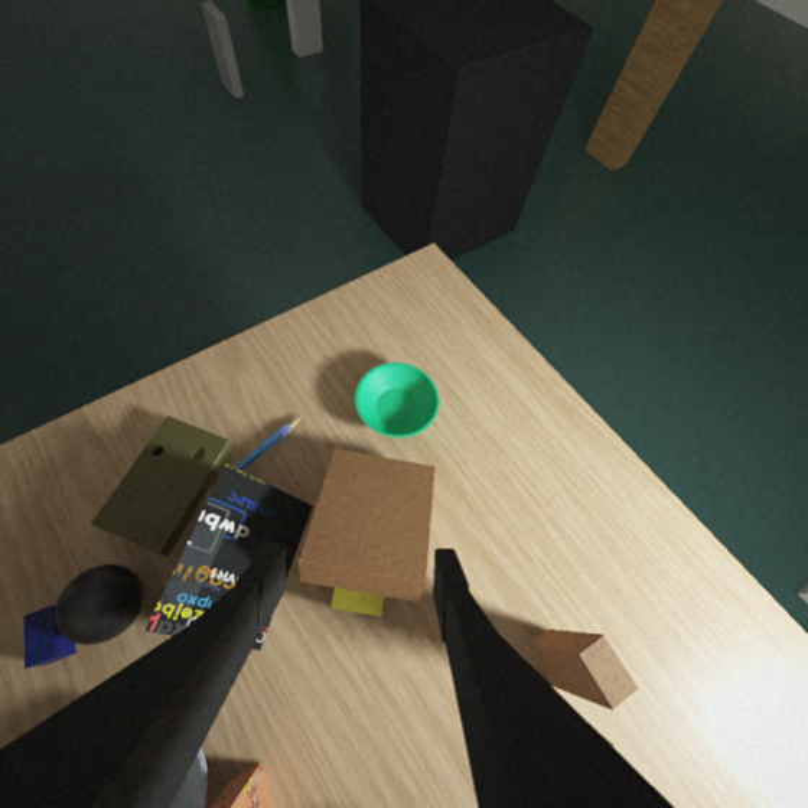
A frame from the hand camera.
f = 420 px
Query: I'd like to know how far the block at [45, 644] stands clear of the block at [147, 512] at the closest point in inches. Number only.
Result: 2.8
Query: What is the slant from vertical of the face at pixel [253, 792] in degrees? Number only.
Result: 0
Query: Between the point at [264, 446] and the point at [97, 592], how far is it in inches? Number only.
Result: 7.8
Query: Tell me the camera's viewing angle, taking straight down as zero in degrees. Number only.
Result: 27
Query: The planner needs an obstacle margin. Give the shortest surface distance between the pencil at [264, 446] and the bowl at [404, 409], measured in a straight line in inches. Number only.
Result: 2.7
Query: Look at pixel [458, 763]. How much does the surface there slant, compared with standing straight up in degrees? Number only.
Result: 90
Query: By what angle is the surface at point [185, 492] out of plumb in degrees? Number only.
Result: 89
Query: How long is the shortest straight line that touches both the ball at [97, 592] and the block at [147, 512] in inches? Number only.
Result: 0.9
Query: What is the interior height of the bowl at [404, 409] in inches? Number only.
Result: 0.9
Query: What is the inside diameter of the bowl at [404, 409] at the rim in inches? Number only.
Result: 3.8
